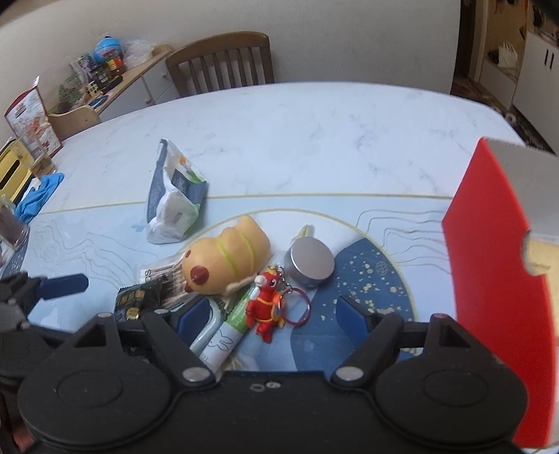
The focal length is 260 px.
What's the 3D distance the green tube at pixel (227, 332) to the red box at pixel (489, 262)?
1. 35.4 cm
2. 19.9 cm
3. 63.2 cm
4. 112.5 cm
Answer: 2
camera to the red figure keychain at pixel (264, 307) longer than camera to pixel (211, 190)?
1. Yes
2. No
Answer: 2
Please tell me the depth of the round metal tin at pixel (309, 260) as seen from the camera.
1. 20.3 cm
2. 6.0 cm
3. 11.0 cm
Answer: 1
Let me know the depth of the green tube at pixel (227, 332).
1. 28.2 cm
2. 18.6 cm
Answer: 2
How far is it from pixel (227, 163) over to the round metal tin at pixel (309, 260)?
1. 39.4 cm
2. 18.9 cm
3. 4.3 cm
4. 9.1 cm
Answer: 2
What is the depth value of the red box at pixel (489, 262)?
1. 55.4 cm
2. 27.3 cm
3. 6.6 cm
4. 13.4 cm
Answer: 4
